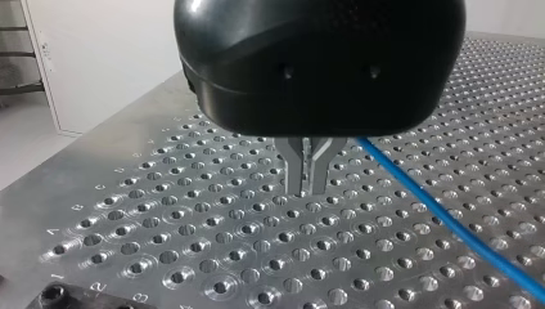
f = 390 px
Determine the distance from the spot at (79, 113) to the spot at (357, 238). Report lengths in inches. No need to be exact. About 63 in, straight-line.
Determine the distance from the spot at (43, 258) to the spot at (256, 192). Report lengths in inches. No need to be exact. About 4 in, straight-line.
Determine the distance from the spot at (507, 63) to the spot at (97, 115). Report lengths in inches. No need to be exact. About 57 in, straight-line.
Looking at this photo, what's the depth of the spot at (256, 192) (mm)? Estimated at 235 mm.
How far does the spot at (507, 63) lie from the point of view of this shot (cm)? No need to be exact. Maybe 51 cm.
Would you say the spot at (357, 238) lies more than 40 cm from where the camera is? no
